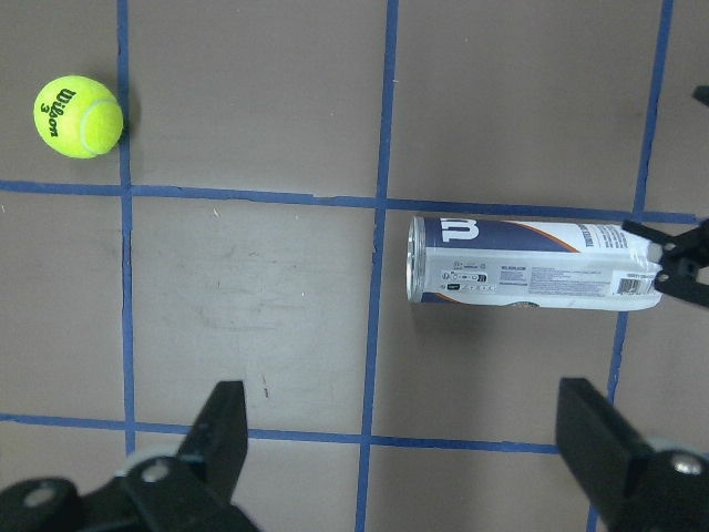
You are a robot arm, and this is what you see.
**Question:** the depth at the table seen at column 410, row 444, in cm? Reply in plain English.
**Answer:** From where the picture was taken, the table seen at column 410, row 444 is about 51.8 centimetres away.

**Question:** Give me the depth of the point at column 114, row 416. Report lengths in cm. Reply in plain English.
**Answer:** The camera is separated from the point at column 114, row 416 by 51.7 centimetres.

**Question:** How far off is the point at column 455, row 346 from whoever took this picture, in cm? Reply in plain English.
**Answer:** From the look of it, the point at column 455, row 346 is 50.1 centimetres from the camera.

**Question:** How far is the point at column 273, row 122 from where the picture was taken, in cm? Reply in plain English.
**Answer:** The point at column 273, row 122 lies at roughly 46.8 centimetres from the camera.

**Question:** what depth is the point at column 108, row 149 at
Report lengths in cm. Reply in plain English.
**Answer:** The distance between the lens and the point at column 108, row 149 is 44.8 centimetres.

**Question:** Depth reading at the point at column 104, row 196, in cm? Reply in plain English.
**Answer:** From the look of it, the point at column 104, row 196 is 48.0 centimetres from the camera.

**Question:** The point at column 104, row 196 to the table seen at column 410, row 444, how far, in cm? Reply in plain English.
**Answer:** The vector from the point at column 104, row 196 to the table seen at column 410, row 444 has a length of 37.8 centimetres.

